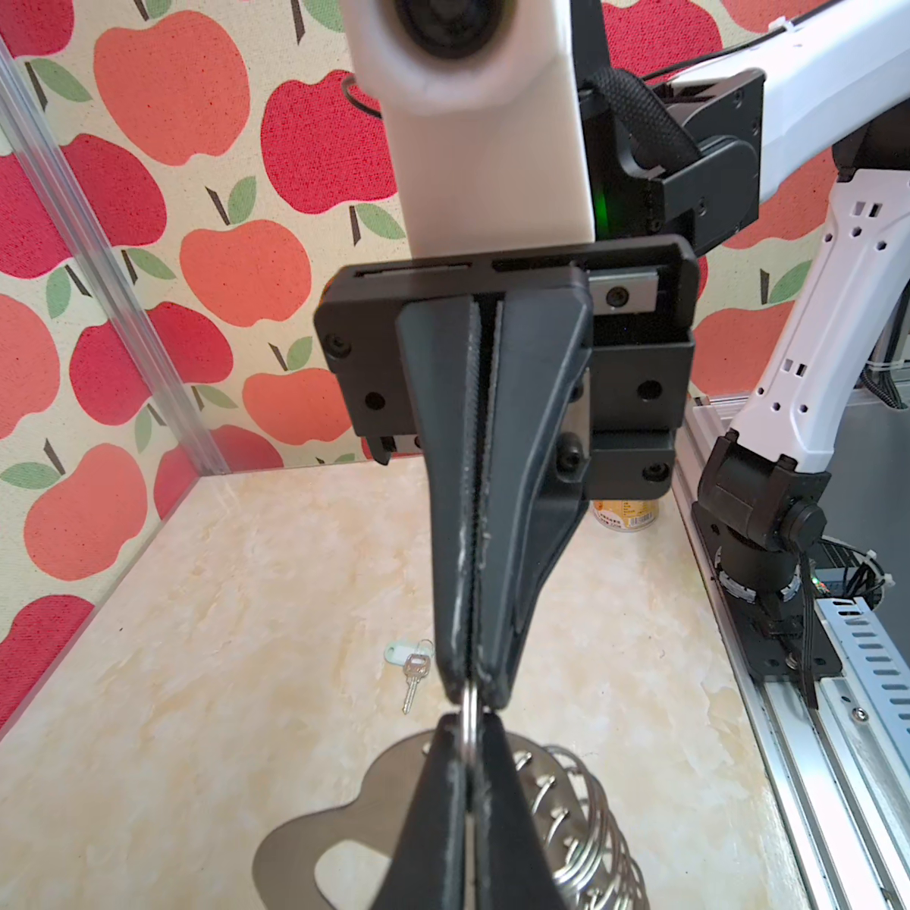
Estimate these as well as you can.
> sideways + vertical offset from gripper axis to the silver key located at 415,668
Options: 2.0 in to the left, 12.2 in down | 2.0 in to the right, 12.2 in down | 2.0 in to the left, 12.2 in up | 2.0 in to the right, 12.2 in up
2.0 in to the left, 12.2 in down
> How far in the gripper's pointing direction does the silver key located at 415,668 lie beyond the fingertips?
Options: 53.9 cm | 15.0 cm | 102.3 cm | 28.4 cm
28.4 cm
